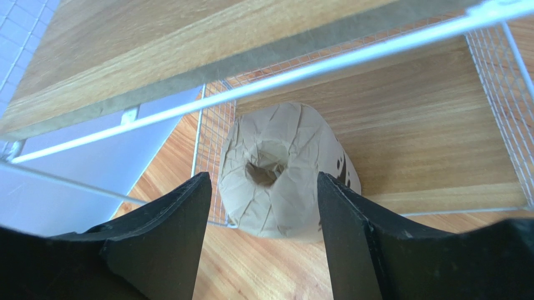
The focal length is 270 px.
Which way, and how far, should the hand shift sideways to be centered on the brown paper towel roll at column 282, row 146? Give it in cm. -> Right 1.5 cm
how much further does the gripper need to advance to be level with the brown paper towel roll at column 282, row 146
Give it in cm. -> 5.3 cm
